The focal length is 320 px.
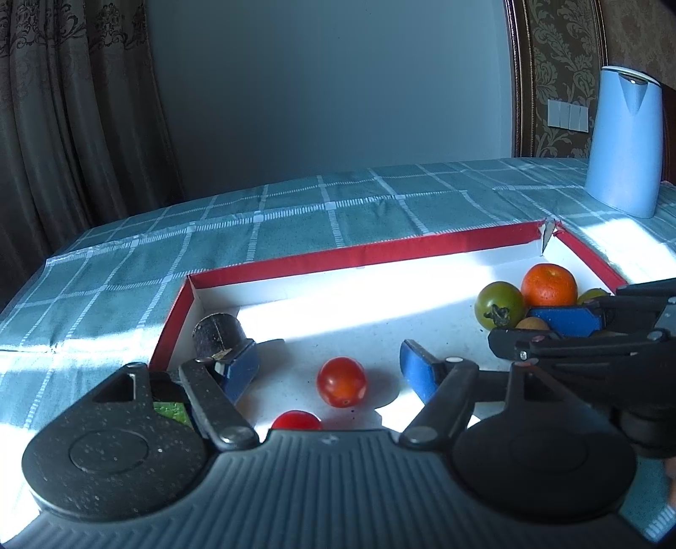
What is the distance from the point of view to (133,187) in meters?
0.944

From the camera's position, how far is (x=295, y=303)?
236 mm

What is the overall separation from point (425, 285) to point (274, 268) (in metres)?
0.116

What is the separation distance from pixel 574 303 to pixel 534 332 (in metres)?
0.072

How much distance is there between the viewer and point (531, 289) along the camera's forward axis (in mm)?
185

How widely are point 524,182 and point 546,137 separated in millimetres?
591

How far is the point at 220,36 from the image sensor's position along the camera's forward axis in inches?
32.95

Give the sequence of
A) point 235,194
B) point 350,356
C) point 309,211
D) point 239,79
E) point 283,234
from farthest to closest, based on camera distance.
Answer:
point 239,79 > point 235,194 > point 309,211 > point 283,234 > point 350,356

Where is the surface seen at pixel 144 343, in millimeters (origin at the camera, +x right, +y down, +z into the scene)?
(-147, 60, 214)

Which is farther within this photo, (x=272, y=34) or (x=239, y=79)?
(x=239, y=79)

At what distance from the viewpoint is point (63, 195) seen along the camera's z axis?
0.576m

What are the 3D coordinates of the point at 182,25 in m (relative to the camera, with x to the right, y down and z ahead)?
(-0.545, -0.895, 0.809)

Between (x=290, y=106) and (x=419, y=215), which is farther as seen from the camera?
(x=290, y=106)

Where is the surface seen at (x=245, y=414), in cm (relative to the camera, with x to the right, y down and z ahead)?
(-4.7, 8.2, 15.9)

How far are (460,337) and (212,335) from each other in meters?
0.154

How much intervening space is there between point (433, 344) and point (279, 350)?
9.9 centimetres

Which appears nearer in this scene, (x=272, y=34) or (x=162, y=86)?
(x=272, y=34)

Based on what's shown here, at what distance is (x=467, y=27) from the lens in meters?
0.718

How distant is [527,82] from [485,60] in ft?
0.538

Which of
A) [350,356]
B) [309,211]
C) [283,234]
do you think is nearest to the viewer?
[350,356]

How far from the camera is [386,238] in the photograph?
0.316m

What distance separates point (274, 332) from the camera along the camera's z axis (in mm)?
213

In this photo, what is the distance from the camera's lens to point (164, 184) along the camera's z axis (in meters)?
1.094
